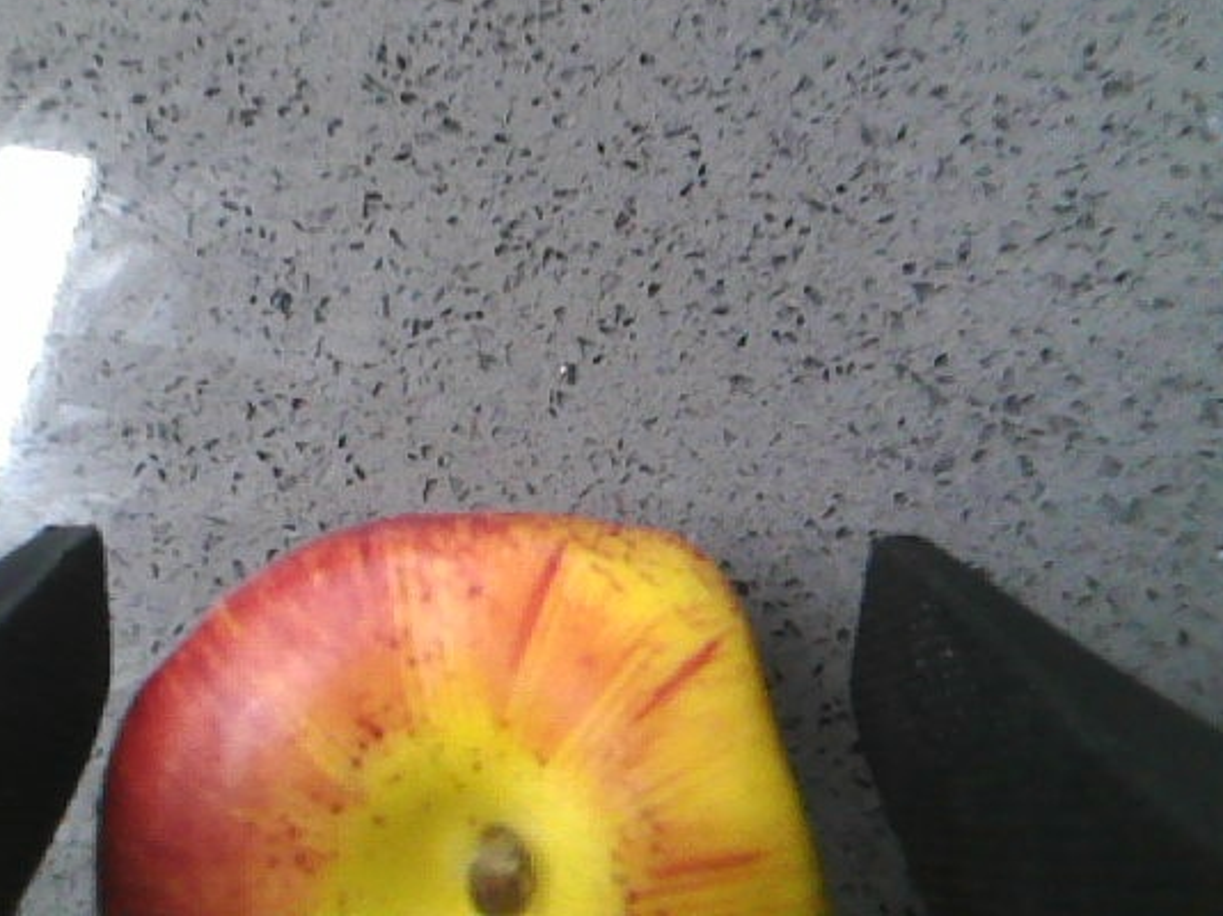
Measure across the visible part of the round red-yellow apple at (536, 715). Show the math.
Physical size ~ 5.5 cm
Edge pixels: (129, 715), (770, 715)
Apparent size = 770 - 129 = 641 px
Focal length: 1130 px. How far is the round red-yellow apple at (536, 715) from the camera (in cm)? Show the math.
Distance from the camera = focal length * physical size / apparent size = 1130 * 5.5 / 641 = 9.7 cm
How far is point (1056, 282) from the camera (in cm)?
16.8
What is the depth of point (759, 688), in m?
0.098
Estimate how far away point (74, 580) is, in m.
0.109
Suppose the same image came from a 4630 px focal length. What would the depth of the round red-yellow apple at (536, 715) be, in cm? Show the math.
Distance from the camera = focal length * physical size / apparent size = 4630 * 5.5 / 641 = 39.7 cm
